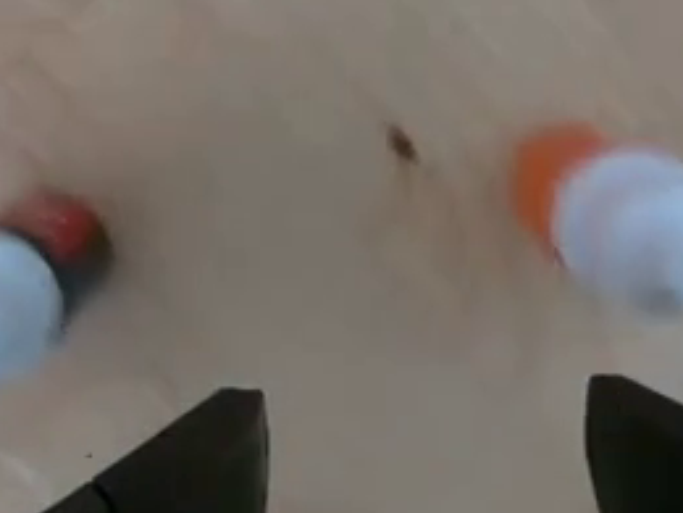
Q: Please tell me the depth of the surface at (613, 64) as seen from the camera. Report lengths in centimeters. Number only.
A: 13.0
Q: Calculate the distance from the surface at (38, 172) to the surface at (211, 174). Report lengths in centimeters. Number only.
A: 2.7
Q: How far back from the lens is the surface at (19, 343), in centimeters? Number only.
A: 11.2
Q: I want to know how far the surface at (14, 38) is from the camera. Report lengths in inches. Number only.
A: 5.0
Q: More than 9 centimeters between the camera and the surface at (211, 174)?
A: Yes
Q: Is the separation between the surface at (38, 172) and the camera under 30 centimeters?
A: Yes
